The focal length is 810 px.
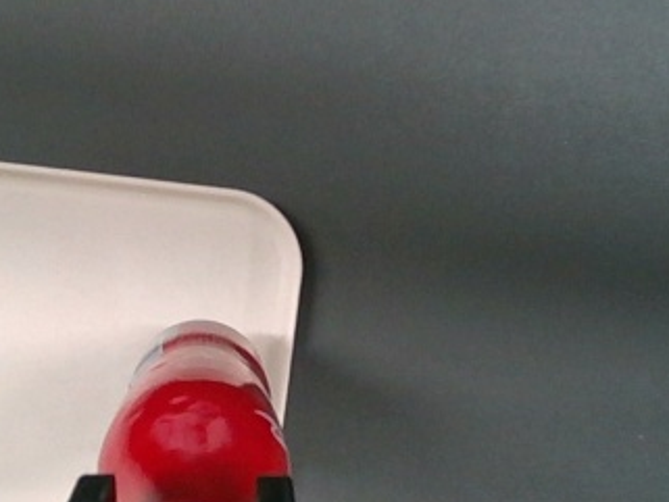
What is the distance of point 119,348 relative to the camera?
0.36 meters

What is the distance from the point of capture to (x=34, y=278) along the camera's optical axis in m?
0.36

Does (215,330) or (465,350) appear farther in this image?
(465,350)

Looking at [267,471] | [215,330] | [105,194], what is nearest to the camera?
[267,471]

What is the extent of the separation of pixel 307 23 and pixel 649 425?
23.9 cm

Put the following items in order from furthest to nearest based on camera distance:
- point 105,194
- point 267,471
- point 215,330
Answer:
point 105,194 → point 215,330 → point 267,471

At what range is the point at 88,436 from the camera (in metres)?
0.36

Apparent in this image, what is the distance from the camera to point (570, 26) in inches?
15.09

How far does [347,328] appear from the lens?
37.1cm

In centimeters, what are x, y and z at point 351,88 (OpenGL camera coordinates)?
(0.7, 7.5, -37.4)

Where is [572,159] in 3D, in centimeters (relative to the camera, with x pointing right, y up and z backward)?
(10.6, 4.2, -38.1)

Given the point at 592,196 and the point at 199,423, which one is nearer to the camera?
the point at 199,423

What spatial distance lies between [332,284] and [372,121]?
0.252ft

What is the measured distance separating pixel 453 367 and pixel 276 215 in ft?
0.35

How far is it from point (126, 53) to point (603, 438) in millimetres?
280

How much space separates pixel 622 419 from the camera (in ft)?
1.24

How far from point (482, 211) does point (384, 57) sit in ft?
0.28

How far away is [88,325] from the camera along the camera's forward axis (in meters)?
0.36

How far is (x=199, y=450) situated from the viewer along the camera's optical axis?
0.574ft

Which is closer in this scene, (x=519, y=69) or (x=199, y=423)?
(x=199, y=423)

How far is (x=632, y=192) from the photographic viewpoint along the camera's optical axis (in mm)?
383

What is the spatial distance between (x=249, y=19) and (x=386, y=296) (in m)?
0.14

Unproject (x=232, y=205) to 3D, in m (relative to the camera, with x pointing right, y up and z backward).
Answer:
(-0.047, 0.021, -0.367)
